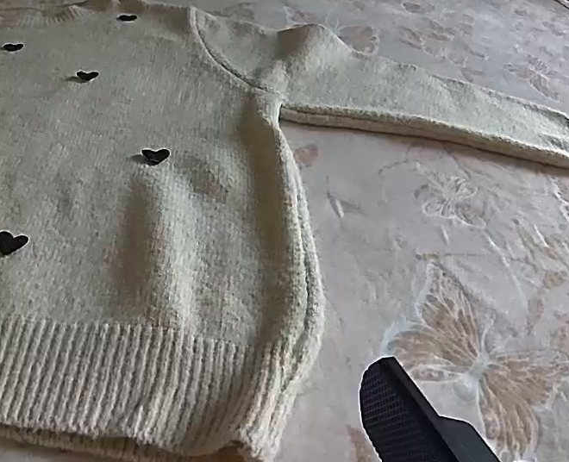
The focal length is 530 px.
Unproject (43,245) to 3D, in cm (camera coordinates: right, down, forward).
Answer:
(-12.1, 0.8, 25.2)

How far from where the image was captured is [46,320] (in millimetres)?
217

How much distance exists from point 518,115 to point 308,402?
440mm

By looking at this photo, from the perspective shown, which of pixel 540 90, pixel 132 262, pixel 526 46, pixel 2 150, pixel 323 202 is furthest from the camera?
pixel 526 46

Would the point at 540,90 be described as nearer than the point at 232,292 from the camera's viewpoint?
No

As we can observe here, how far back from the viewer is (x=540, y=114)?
57.2 centimetres

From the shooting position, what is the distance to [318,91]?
1.515 feet

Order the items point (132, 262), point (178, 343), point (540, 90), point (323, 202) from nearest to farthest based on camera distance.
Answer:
point (178, 343) → point (132, 262) → point (323, 202) → point (540, 90)

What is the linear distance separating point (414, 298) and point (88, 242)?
0.197 metres

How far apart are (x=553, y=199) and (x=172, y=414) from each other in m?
0.401

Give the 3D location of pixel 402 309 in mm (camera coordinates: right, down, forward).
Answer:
(73, 47, 319)

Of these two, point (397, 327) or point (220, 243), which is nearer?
point (220, 243)

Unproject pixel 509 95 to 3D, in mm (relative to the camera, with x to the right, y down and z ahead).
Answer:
(281, -158, 600)

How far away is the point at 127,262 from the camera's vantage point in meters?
0.248

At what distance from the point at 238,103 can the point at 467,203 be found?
0.196 m

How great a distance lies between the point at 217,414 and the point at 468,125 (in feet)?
1.332

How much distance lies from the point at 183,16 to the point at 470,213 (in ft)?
1.055

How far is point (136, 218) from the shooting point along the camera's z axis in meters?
0.273

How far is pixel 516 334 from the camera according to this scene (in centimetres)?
32.2

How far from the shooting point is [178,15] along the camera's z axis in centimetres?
49.4

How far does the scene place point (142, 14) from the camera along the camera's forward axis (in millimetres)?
496

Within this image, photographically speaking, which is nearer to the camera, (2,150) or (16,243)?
(16,243)

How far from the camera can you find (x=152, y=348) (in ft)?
0.706
